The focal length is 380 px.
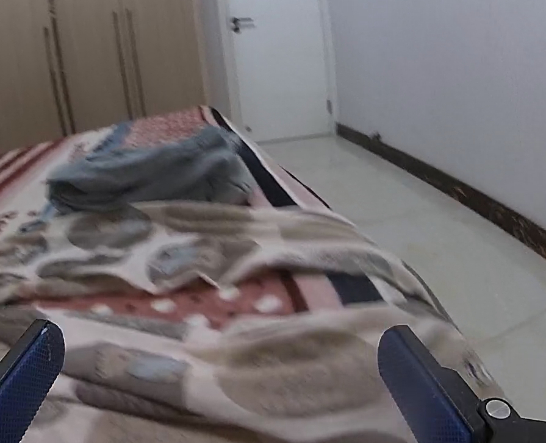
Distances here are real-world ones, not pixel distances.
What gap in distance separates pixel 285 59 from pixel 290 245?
2735 millimetres

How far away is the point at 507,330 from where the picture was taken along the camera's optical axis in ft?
3.053

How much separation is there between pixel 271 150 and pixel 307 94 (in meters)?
0.600

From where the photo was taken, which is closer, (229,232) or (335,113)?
(229,232)

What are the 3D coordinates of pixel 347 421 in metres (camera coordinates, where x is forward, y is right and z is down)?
(0.196, 0.047, 0.117)

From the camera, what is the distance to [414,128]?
2.028 m

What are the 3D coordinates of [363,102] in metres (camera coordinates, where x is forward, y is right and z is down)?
(2.567, 0.668, -0.850)

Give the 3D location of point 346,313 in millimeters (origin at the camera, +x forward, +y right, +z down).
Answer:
(259, 53, 65)

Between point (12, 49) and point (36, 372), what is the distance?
2439 mm

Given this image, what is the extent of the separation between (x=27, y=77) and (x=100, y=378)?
2290 mm

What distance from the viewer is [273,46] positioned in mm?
2698

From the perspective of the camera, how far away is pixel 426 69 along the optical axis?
1773 mm

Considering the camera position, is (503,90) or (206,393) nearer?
(206,393)

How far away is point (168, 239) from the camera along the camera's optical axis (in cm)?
41.3

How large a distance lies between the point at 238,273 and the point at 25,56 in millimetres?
2262

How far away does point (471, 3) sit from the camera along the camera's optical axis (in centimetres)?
128.8

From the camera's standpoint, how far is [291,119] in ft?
9.806

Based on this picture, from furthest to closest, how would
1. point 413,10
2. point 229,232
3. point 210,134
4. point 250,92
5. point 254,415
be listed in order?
point 250,92
point 413,10
point 210,134
point 229,232
point 254,415

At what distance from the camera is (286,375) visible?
209 mm

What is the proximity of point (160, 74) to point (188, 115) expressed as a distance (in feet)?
3.094

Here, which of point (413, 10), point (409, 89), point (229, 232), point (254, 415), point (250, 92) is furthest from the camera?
point (250, 92)

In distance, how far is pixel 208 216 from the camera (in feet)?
1.401

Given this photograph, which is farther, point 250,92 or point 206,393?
point 250,92
